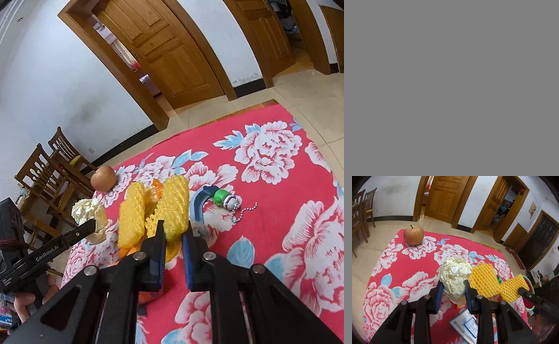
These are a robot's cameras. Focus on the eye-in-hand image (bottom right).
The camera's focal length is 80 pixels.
1. Camera-to-apple near [413, 235] range? Report lengths in cm.
20.5cm
2. I need to know: is the spot at [448, 231] nearer the camera than the printed box near [465, 327] is?
nope
3. how much further is the spot at [462, 194] than the crumpled cream paper ball near [454, 275] from the cam
Report lengths in cm.
108.9cm
4. Give me the range from the camera to the spot at [446, 209]. Report lengths in cm.
153.3cm
